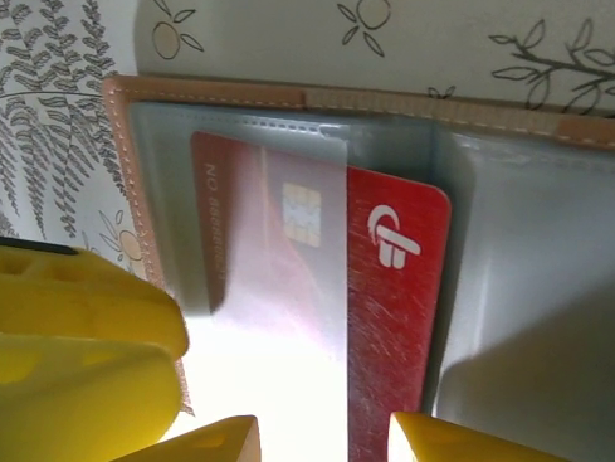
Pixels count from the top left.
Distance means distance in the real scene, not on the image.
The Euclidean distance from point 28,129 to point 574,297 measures 17 cm.
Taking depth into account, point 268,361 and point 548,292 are 7 cm apart.
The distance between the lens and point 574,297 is 7 cm.
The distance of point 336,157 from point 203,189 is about 4 cm.
